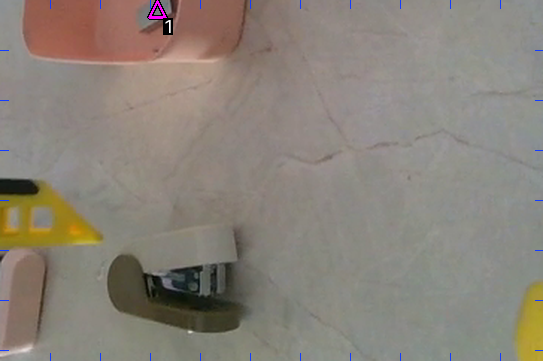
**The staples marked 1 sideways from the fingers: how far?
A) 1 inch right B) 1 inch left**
B)

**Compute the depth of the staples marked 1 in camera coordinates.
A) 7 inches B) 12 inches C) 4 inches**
B)

